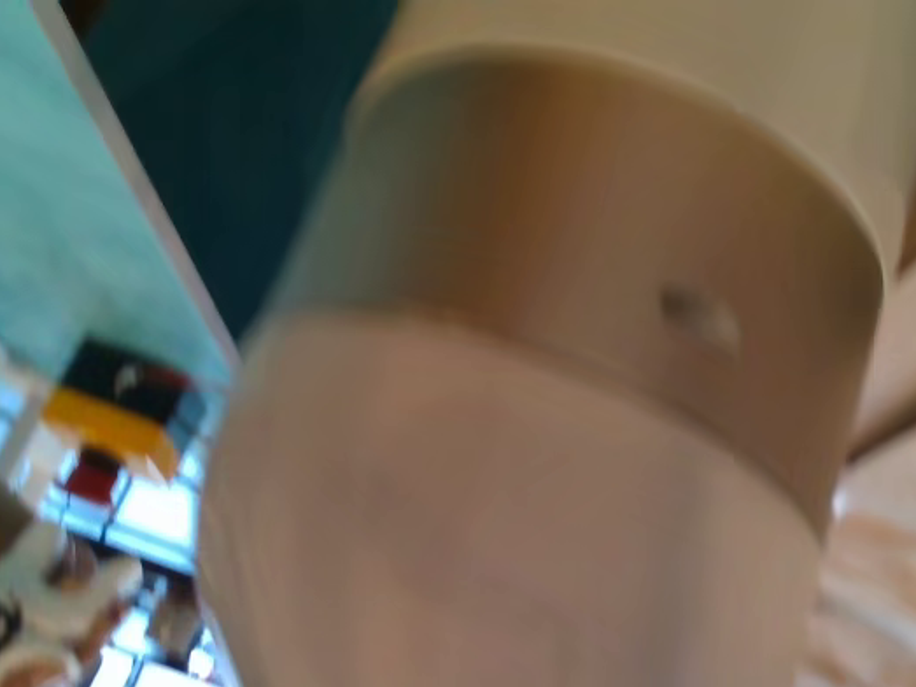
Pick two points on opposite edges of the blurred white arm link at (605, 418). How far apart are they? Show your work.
Actual size: about 7.8 cm
Edges: (257, 332), (837, 476)
Size in the image = sqrt((837 - 257)^2 + (476 - 332)^2) = 598 px
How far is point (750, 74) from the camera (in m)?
0.138
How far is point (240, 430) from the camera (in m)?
0.131
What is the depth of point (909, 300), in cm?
28.1
